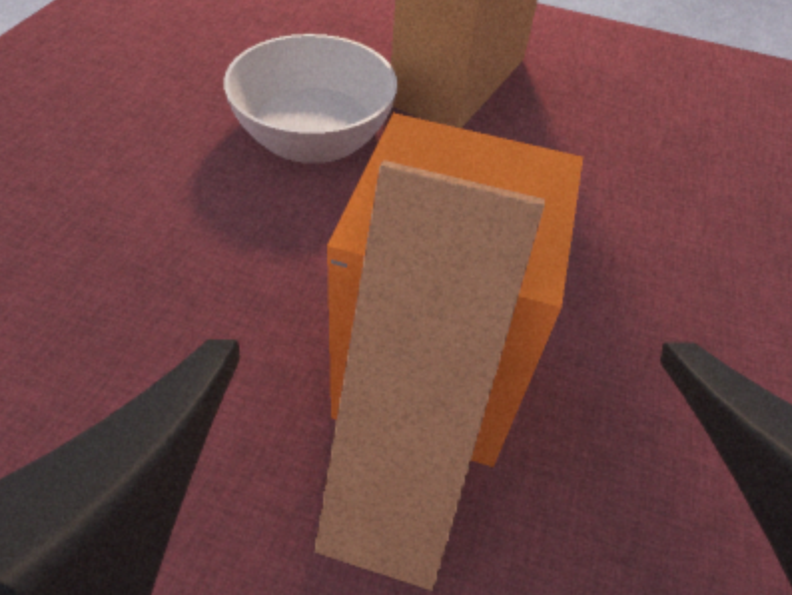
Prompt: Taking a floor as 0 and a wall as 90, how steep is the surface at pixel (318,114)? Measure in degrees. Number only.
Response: 0

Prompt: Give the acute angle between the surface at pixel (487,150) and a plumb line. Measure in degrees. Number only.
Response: 90

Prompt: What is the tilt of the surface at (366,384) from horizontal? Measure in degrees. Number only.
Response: 66

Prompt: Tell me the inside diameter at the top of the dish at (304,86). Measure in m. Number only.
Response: 0.114

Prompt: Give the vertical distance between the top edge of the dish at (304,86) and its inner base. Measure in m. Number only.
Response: 0.036

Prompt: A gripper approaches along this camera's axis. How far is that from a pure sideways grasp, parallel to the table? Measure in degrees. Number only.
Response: 52

